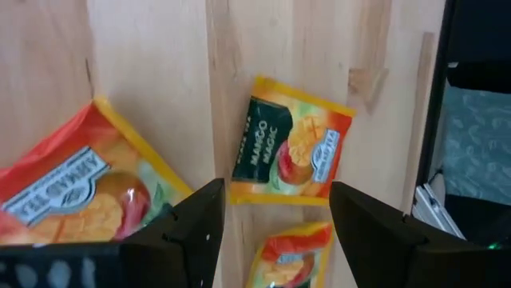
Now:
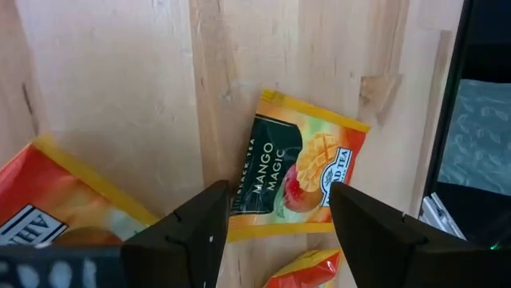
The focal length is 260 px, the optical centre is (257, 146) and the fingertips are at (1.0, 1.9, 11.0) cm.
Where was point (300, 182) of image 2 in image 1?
[292, 157]
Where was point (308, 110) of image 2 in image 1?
[297, 95]
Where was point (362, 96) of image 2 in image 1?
[350, 85]
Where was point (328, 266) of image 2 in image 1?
[322, 236]
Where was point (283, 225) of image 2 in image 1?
[278, 195]
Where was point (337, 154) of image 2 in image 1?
[325, 135]
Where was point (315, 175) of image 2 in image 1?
[306, 152]
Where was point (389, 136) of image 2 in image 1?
[377, 124]
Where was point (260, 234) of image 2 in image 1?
[259, 202]
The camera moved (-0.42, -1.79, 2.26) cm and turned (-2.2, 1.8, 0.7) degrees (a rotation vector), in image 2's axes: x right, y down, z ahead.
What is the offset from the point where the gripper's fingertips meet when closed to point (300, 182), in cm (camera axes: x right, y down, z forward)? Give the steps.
Same point in image 1: (292, 157)
Lens distortion: small
Corrected for the turn = (292, 157) rotated by (2.2, -1.8, -0.7) degrees = (284, 147)
Shift in y = 147 - 182 = -35 px
Pixels from centre = 147 - 146 = 1 px
Depth = (focal length · move down - pixels from centre · move ahead) / shift = (260 · (-1.79) - 1 · 2.26) / (-35) = (-465.4 - 2.26) / (-35) = -467.66 / (-35) = 13.4 cm
Right of the camera = (x - centre x) · depth / focal length = (300 - 257) · 13.4 / 260 = 2.2 cm
Down from the camera = (y - centre y) · depth / focal length = (182 - 146) · 13.4 / 260 = 1.9 cm
Offset = (right, down, depth) - fingertips = (2.2, 1.9, 13.4) - (1.0, 1.9, 11.0) = (1.2, 0.0, 2.4) cm
Would the fingertips close on that exact spot? no
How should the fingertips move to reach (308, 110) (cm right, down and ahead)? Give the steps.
Same point in image 1: (297, 95)
Lens distortion: small
Corrected for the turn = (297, 95) rotated by (2.2, -1.8, -0.7) degrees = (288, 84)
Shift in y = 84 - 110 = -26 px
Pixels from centre = 84 - 146 = -62 px
Depth = (focal length · move down - pixels from centre · move ahead) / shift = (260 · (-1.79) - (-62) · 2.26) / (-26) = (-465.4 - (-140.12)) / (-26) = -325.28 / (-26) = 12.5 cm
Right of the camera = (x - centre x) · depth / focal length = (308 - 257) · 12.5 / 260 = 2.5 cm
Down from the camera = (y - centre y) · depth / focal length = (110 - 146) · 12.5 / 260 = -1.7 cm
Offset = (right, down, depth) - fingertips = (2.5, -1.7, 12.5) - (1.0, 1.9, 11.0) = (1.5, -3.6, 1.5) cm
Would the fingertips close on that exact spot? no
